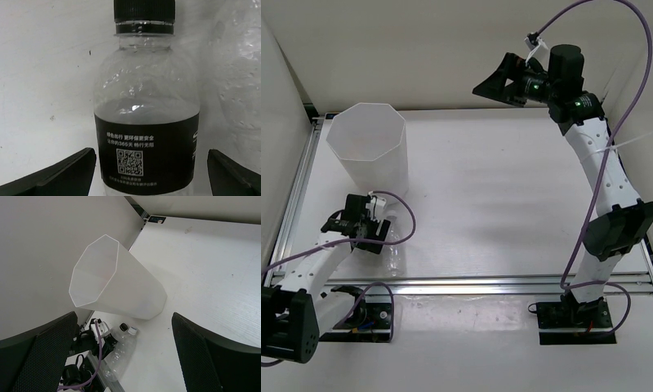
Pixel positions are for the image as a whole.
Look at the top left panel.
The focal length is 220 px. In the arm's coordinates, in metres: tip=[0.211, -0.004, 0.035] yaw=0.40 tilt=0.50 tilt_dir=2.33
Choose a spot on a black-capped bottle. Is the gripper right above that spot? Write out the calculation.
Black-capped bottle: at (145, 132)
Where the gripper would land: (150, 153)
Error right in the image ≈ 0.005 m, ignoring height (the point only appears left of the landing spot because of the viewpoint)
Error up in the image ≈ 0.030 m
Image right, in the arm's axes = (cos(yaw), sin(yaw)) = (cos(0.40), sin(0.40)) = (0.921, 0.389)
Image up, in the arm's axes = (-sin(yaw), cos(yaw)) = (-0.389, 0.921)
Move = error right × image right + error up × image up = 0.005 × (0.921, 0.389) + 0.030 × (-0.389, 0.921) = (-0.007, 0.030) m
Goal = tip + move = (0.211, -0.004) + (-0.007, 0.030) = (0.204, 0.026) m
Distance to move = √((-0.007)² + 0.030²) = 0.031 m
Lined up (within 0.02 m)? 0.031 ≥ 0.02, so no
